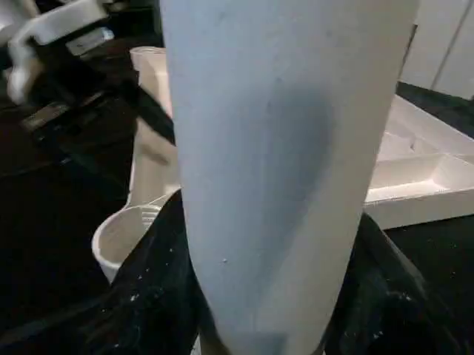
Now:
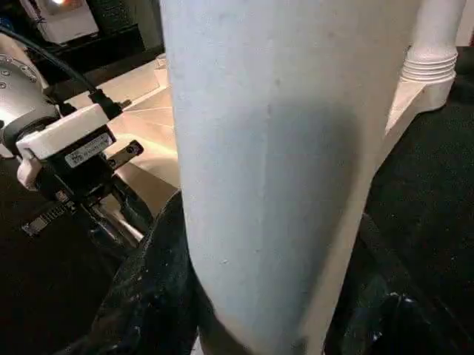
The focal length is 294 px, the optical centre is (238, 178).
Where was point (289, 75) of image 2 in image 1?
moved
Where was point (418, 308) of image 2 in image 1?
on the gripper
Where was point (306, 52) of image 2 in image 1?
moved
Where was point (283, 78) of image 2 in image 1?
moved
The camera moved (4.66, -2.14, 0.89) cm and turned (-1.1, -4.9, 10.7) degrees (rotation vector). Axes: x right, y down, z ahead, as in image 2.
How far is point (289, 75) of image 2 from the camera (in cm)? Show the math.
Same point in image 1: it moved, so can't triangulate
Depth by eye: about 4.1 cm
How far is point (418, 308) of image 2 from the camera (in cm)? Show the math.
Same point in image 1: it moves with the camera, so can't triangulate
Depth by eye: about 5.7 cm
